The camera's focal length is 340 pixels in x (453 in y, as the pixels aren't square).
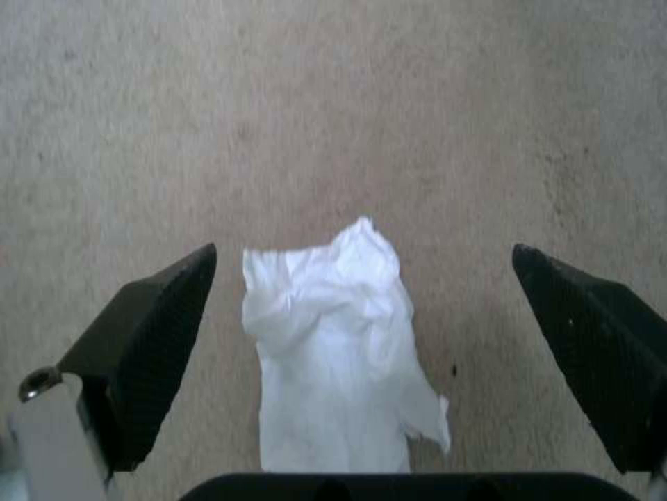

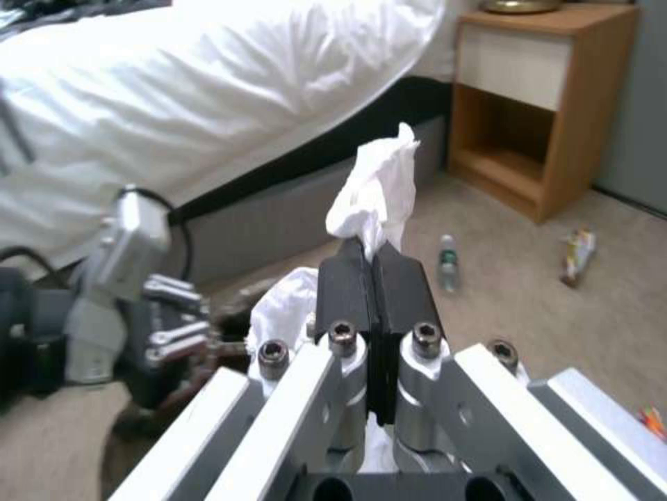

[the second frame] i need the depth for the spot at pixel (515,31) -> Approximately 0.912 m.
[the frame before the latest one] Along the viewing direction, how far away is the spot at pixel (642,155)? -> Approximately 0.201 m.
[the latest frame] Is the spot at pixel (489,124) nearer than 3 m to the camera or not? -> Yes.
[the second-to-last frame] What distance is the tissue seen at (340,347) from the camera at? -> Approximately 0.159 m.
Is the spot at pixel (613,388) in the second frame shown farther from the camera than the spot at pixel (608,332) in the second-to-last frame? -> Yes.
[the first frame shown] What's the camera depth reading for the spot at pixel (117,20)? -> Approximately 0.205 m.
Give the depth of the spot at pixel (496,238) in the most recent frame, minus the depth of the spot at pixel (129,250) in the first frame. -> 0.854 m.
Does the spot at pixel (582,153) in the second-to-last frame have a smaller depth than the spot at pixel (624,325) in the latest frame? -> Yes.
